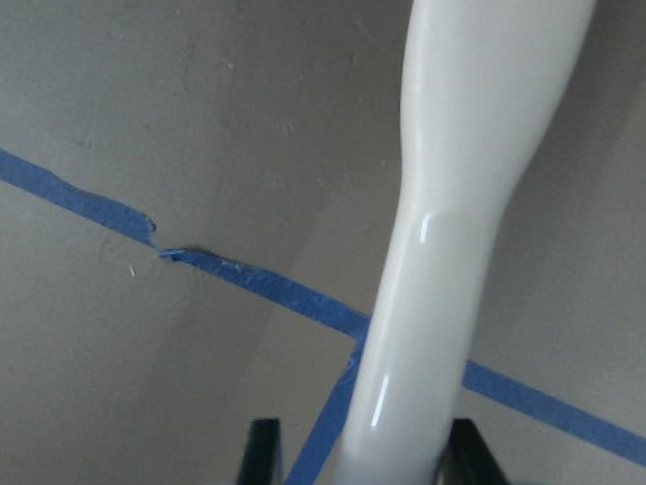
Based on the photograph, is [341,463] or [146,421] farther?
[146,421]

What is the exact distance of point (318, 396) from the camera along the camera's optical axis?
8.42 inches

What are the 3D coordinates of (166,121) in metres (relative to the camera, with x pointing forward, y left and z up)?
(0.192, 0.050, 0.039)

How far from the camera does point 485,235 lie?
13.9 centimetres

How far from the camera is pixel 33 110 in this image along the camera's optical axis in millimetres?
194

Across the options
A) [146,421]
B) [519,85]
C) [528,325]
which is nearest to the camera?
[519,85]

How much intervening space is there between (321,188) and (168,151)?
5.1 centimetres

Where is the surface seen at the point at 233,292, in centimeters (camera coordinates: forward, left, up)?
(20.6, 3.0, -1.7)

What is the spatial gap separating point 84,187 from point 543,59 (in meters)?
0.147

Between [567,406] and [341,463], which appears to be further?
[567,406]

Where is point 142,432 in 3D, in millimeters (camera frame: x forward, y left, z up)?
(225, 67, -70)

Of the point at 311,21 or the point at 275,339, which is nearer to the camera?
the point at 311,21

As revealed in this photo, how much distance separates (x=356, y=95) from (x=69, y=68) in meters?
0.091

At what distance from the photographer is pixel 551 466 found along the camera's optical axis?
0.699ft

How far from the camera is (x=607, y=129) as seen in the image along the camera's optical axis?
17.9cm

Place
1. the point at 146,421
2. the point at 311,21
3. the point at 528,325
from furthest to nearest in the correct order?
1. the point at 146,421
2. the point at 528,325
3. the point at 311,21

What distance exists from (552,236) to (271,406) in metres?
0.112

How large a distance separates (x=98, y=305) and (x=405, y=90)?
135mm

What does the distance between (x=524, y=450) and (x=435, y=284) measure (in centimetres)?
10.9

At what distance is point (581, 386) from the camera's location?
0.203m

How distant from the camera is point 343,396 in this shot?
213 millimetres

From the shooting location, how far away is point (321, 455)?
0.724 feet

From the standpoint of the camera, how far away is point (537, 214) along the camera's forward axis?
0.188m
